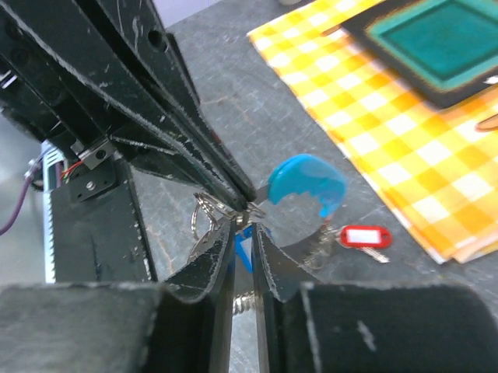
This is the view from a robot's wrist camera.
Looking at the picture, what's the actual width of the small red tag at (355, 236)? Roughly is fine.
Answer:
0.02 meters
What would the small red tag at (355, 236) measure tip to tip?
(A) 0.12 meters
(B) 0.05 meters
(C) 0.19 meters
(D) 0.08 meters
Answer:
B
